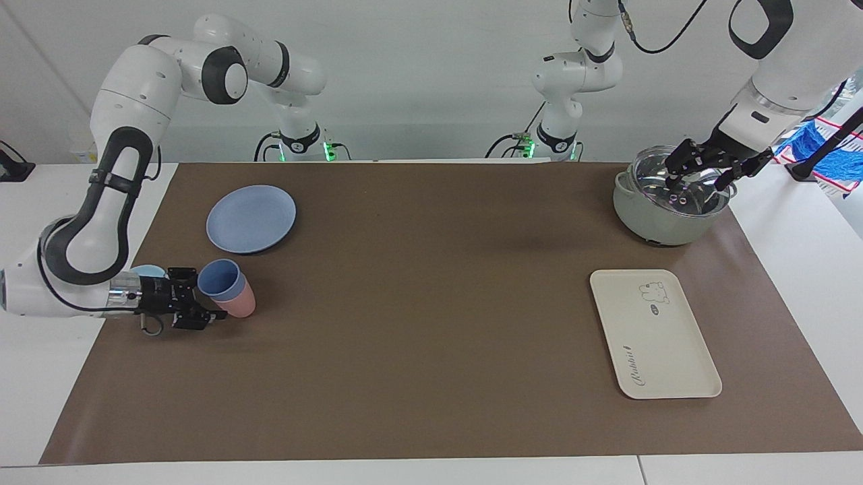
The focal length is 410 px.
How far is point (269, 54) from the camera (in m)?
0.973
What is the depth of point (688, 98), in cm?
184.5
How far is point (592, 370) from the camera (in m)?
0.888
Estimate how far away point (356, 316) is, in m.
0.952
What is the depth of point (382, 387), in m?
0.861
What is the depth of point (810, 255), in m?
1.086
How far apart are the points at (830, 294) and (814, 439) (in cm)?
39.8
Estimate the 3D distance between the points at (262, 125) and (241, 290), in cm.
122.6
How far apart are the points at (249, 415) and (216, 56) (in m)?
0.702
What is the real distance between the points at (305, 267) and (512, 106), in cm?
125.3
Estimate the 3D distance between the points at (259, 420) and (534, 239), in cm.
76.5
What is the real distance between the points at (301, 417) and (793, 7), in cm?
99.8
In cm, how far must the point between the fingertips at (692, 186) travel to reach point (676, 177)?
6.0
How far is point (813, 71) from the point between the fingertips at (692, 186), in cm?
27.1
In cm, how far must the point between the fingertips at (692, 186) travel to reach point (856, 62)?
28.8
